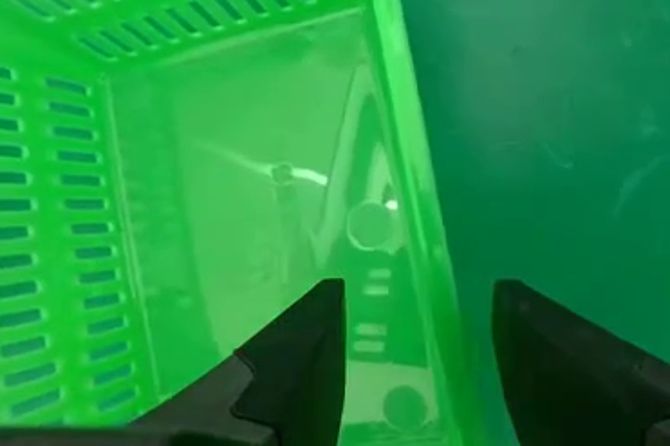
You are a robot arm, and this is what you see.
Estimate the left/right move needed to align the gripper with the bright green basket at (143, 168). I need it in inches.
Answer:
3.2 in left, more or less.
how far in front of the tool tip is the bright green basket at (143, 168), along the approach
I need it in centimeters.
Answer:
8.1 cm in the pointing direction.
